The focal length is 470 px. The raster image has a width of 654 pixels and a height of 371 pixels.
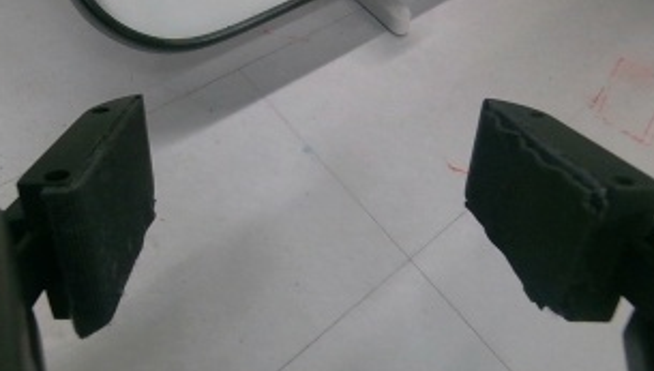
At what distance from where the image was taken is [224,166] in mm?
152

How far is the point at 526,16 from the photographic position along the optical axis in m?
0.225

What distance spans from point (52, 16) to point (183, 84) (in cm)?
6.0

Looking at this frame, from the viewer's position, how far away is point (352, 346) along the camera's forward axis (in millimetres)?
133

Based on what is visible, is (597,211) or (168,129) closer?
(597,211)

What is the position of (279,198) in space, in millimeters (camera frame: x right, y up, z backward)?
(-16, -4, -151)

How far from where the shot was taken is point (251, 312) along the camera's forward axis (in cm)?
13.2

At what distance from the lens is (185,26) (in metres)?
0.132

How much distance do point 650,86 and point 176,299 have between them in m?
0.220

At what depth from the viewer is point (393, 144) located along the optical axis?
0.563ft

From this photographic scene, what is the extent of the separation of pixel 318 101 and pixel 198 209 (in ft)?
0.202

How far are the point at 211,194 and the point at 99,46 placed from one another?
0.075 meters

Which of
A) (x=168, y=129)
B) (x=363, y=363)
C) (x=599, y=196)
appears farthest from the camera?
(x=168, y=129)

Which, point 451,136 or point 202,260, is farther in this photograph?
point 451,136

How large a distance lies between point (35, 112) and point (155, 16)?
58mm

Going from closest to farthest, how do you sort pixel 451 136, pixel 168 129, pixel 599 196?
1. pixel 599 196
2. pixel 168 129
3. pixel 451 136

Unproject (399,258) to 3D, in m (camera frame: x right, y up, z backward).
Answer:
(0.022, -0.023, -0.151)

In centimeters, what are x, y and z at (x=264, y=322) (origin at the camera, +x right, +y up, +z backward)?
(-1.8, -3.9, -13.1)

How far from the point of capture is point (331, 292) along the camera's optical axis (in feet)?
0.459

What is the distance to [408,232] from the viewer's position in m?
0.155

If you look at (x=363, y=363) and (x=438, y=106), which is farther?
(x=438, y=106)

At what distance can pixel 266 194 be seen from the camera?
151 millimetres

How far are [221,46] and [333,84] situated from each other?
46mm
